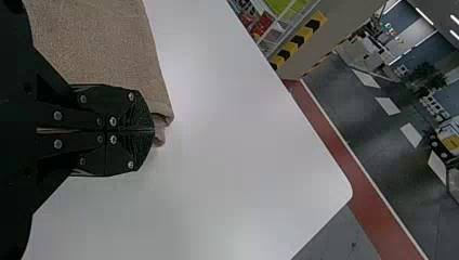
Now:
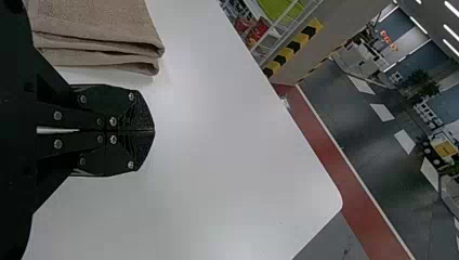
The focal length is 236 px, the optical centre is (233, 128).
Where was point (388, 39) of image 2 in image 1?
[393, 31]
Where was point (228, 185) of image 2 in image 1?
[242, 172]
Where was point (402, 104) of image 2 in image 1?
[408, 97]
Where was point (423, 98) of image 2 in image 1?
[430, 90]
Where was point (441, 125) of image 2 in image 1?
[448, 117]
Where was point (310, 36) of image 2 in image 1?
[314, 29]
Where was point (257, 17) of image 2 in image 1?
[260, 12]
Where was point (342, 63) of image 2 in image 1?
[346, 57]
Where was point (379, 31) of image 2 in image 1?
[384, 24]
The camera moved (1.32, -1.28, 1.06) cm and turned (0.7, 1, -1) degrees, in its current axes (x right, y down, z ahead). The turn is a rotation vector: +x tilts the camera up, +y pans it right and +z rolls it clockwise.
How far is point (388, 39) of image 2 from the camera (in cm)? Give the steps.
In image 1: (393, 31)
Lens distortion: small
Corrected for the turn = (393, 31) rotated by (-0.7, -1, 1) degrees = (388, 38)
Parallax in y = 38 − 39 = -1 px, too small to triangulate
Depth ≈ 879.5 cm
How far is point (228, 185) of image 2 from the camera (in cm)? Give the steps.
In image 1: (242, 172)
Lens distortion: small
Corrected for the turn = (242, 172) rotated by (-0.7, -1, 1) degrees = (237, 175)
Parallax in y = 175 − 185 = -10 px
Pixels from centre = 175 − 128 = 47 px
Depth = (focal length × move down − pixels from centre × move ahead) ÷ parallax = (236 × (-1.28) − 47 × 1.06) ÷ (-10) = (-302.08 − 49.82) ÷ (-10) = -351.9 ÷ (-10) = 35.2 cm
